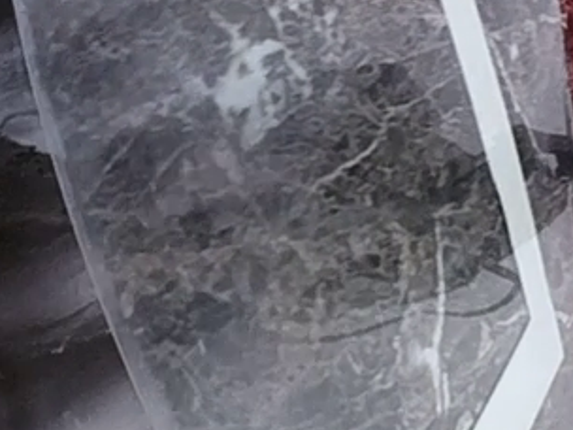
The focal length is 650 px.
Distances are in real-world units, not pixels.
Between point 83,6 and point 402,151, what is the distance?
0.12 meters

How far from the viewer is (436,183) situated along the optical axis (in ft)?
0.72

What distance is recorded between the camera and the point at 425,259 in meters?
0.21

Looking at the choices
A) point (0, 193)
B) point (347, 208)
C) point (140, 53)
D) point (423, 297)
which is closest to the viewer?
point (0, 193)

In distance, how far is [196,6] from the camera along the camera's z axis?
0.466 ft

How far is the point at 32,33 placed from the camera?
0.370 feet

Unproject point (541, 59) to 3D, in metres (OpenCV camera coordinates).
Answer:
(0.123, -0.076, 0.291)

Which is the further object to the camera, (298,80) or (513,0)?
(513,0)

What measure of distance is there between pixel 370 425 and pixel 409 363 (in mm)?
27

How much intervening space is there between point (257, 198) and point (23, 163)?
0.06 meters

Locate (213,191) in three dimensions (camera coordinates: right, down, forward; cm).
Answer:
(-1.7, -0.5, 14.7)

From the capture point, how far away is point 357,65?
7.29 inches

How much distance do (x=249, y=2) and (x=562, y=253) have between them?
0.23 m

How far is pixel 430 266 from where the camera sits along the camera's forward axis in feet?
0.71

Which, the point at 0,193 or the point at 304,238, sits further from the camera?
the point at 304,238

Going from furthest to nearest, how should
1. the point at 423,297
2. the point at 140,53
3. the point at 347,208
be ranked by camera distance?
1. the point at 423,297
2. the point at 347,208
3. the point at 140,53

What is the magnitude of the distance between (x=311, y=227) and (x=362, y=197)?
0.079ft

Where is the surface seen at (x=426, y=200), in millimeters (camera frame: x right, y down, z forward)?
(47, -5, 213)

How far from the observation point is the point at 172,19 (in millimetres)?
137

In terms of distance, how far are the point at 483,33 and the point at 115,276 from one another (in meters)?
0.18

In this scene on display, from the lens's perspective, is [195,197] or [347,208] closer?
[195,197]

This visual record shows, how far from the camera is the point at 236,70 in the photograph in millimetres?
152

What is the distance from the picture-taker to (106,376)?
126 millimetres
